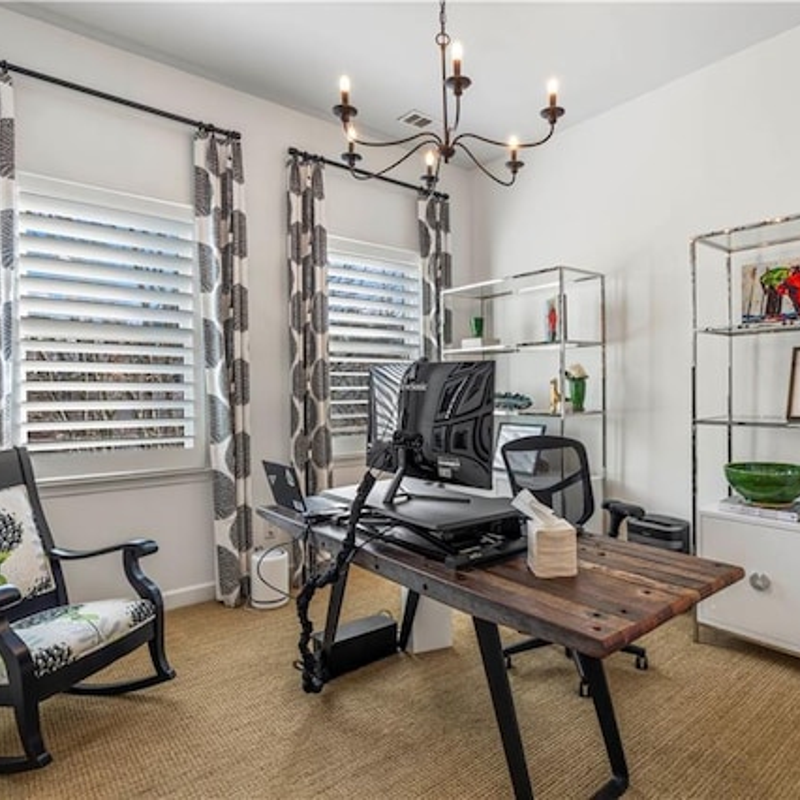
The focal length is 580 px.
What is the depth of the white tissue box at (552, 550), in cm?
157.1
